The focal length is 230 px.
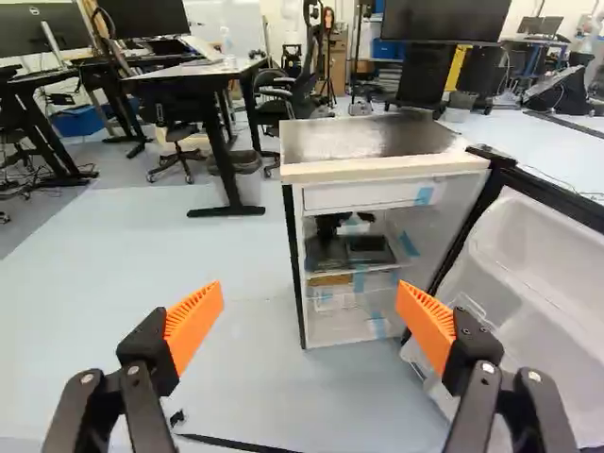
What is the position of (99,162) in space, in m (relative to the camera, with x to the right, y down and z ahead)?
(-2.386, -0.824, 2.485)

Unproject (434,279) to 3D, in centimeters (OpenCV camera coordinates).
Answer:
(36.3, 12.9, 65.9)

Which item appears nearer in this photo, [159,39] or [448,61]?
[159,39]

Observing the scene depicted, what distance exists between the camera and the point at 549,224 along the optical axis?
39.2cm

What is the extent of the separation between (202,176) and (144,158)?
100.0 cm

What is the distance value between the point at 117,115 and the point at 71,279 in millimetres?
2663

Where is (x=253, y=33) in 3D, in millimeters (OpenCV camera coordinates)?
(-949, -3323, 3635)

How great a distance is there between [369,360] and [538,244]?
713 millimetres

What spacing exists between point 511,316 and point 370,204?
0.382 m

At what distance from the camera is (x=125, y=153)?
2.675 m

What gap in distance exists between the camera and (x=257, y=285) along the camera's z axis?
3.875 ft

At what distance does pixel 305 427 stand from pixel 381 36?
14.481 ft

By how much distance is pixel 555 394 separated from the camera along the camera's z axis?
89mm

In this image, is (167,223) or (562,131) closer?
(167,223)

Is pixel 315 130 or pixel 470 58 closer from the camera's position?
pixel 315 130

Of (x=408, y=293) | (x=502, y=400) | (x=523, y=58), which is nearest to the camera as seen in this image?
(x=502, y=400)

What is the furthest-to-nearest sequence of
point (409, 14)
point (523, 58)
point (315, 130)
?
point (523, 58)
point (409, 14)
point (315, 130)

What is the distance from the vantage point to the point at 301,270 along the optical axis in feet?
1.820

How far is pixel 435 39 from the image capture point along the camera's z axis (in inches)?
113.13

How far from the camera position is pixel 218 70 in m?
0.925

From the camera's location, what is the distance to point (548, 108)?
3.711 meters

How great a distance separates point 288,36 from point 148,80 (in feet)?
7.992

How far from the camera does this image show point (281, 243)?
55.56 inches
